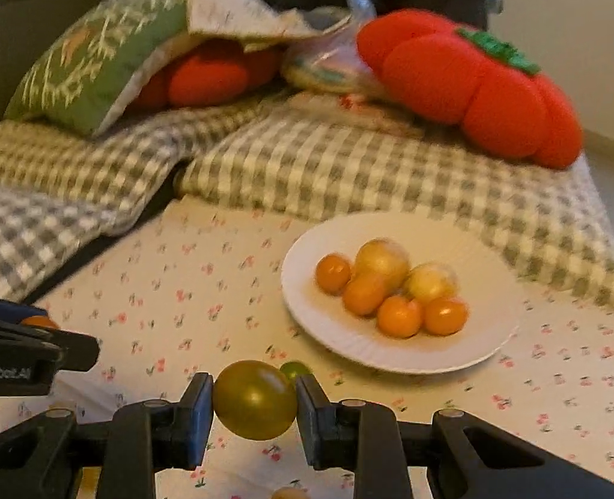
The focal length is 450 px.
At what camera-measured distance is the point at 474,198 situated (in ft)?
1.57

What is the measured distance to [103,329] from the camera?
0.38 metres

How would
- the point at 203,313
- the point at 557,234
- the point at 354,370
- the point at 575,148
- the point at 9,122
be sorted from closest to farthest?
1. the point at 354,370
2. the point at 203,313
3. the point at 557,234
4. the point at 575,148
5. the point at 9,122

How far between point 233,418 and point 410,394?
0.755ft

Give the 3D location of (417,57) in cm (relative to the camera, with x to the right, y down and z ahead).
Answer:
(14.8, -24.9, 53.3)

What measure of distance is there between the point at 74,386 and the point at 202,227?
25.3cm

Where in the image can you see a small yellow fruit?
(289, 498)

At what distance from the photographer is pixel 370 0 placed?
43.07 inches

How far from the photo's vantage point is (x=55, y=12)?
2.664 feet

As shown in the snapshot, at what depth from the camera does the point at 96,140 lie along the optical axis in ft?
1.94

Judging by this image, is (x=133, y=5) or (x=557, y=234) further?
(x=133, y=5)

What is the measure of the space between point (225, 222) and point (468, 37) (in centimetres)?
44.6

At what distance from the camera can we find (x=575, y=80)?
1893 mm

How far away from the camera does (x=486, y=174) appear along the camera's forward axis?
51.1 centimetres

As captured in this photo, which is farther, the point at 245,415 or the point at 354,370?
the point at 354,370

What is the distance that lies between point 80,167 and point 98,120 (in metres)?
0.07

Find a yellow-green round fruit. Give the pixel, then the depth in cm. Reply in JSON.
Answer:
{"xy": [256, 400], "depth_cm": 13.2}

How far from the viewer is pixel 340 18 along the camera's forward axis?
96.9cm

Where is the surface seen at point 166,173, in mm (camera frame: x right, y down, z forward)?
(-171, -96, 527)
